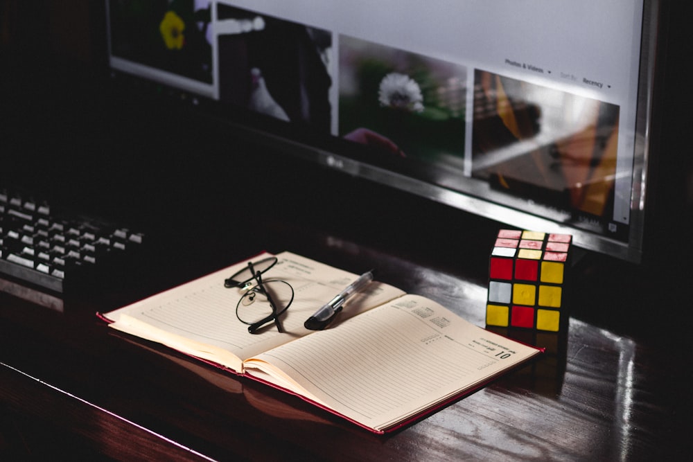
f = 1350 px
Q: Work out how far the surface at (x=151, y=196) is from the black framed eyeglasses near (x=260, y=295). Give it in centimeters. Just the number.
A: 27.4
Q: Work out how far the surface at (x=344, y=144) is from the open notebook near (x=342, y=356). Give it in centimeters. Just the number.
A: 31.6
Q: Work out how far the rubik's cube near (x=528, y=280) is from the pen near (x=337, y=303). Give it in centimeters. Just the number.
A: 14.4
Q: Work out how far the surface at (x=416, y=93) is from the surface at (x=655, y=296). Give it in centimeters. Just the number.
A: 26.3
